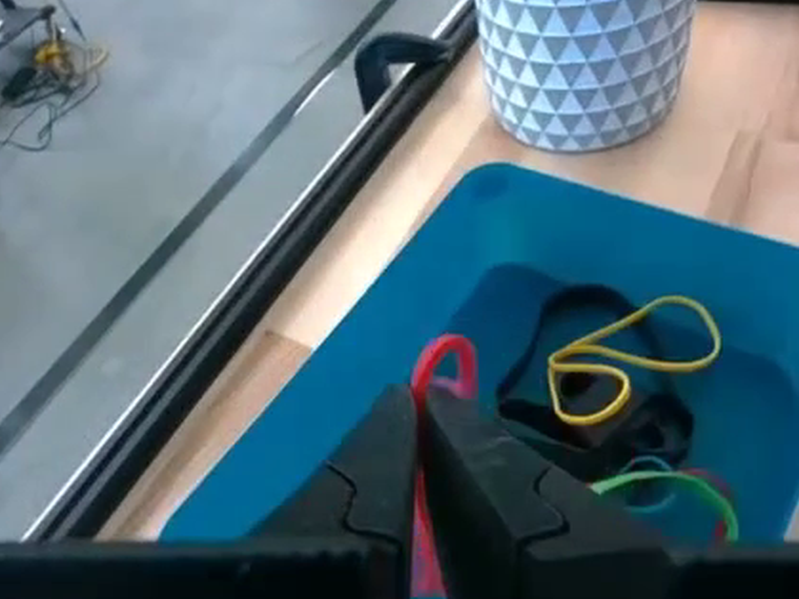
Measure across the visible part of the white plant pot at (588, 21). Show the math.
True span: about 12.1 cm
Edges: (481, 54), (685, 54)
Apparent span = 685 - 481 = 204 px
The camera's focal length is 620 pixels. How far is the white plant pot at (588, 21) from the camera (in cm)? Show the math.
Distance = focal length * true span / apparent span = 620 * 12.1 / 204 = 36.8 cm
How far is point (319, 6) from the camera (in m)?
2.531
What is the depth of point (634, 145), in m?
0.402
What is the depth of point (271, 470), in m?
0.282
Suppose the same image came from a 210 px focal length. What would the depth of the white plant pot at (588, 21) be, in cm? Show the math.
Distance = focal length * true span / apparent span = 210 * 12.1 / 204 = 12.5 cm
